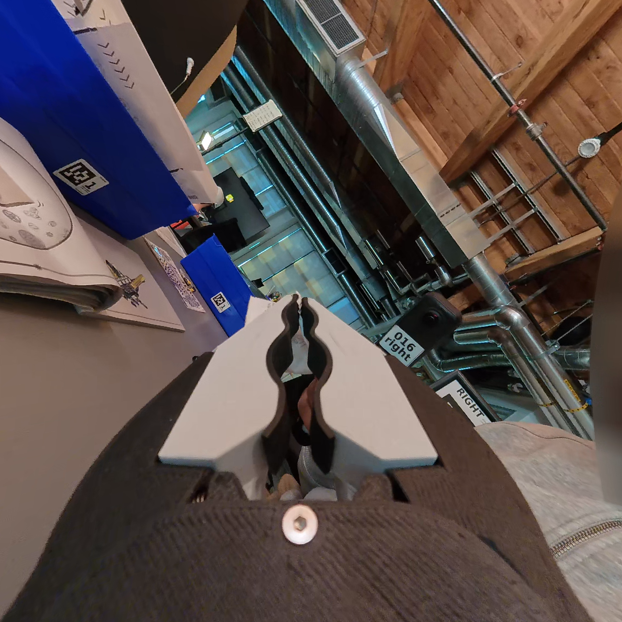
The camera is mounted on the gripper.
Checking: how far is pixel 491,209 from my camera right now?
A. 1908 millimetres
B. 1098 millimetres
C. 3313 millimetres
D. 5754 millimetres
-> C
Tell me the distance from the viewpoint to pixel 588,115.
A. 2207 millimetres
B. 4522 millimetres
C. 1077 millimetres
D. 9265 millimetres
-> A
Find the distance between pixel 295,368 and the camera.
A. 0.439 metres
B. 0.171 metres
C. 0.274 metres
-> B
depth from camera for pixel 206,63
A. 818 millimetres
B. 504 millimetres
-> B
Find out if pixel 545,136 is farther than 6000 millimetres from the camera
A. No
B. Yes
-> A
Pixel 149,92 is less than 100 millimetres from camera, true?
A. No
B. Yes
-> A
